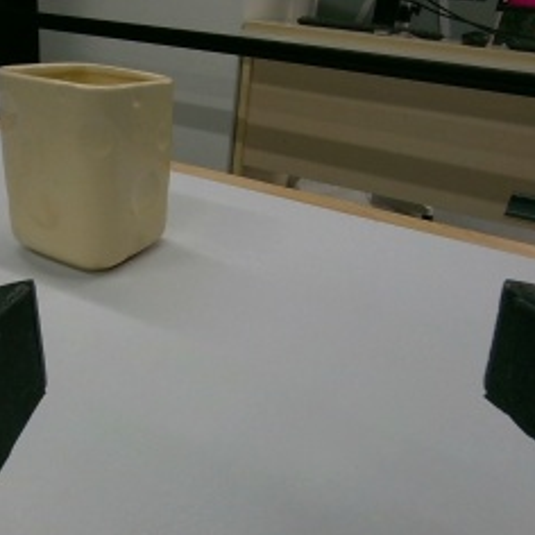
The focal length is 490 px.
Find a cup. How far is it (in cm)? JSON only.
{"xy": [85, 162], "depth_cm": 25.8}
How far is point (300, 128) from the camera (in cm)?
147.1
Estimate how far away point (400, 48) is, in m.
1.207
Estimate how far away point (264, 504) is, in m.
0.167
